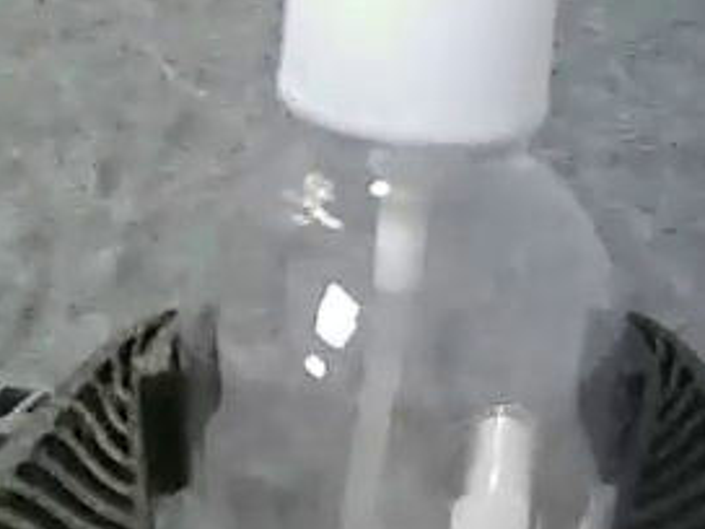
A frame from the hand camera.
The segment joining the bottle at (x=390, y=273) and the surface at (x=641, y=19) has a length of 33.9 cm.
Along the camera's viewing axis, the bottle at (x=390, y=273) is 11.7 cm out.
The surface at (x=174, y=9) and the surface at (x=475, y=351) sit about 29.8 cm from each other.
The surface at (x=390, y=359) has a depth from the camera of 12.0 cm.
Of the pair the surface at (x=174, y=9) and the surface at (x=361, y=289), the one farther out is the surface at (x=174, y=9).
As far as I can tell, the surface at (x=53, y=423) is 11.2 cm from the camera.
Checking the surface at (x=270, y=488) against the surface at (x=641, y=19), the one with less depth is the surface at (x=270, y=488).
As far as I can tell, the surface at (x=475, y=351) is 12.0 cm from the camera.
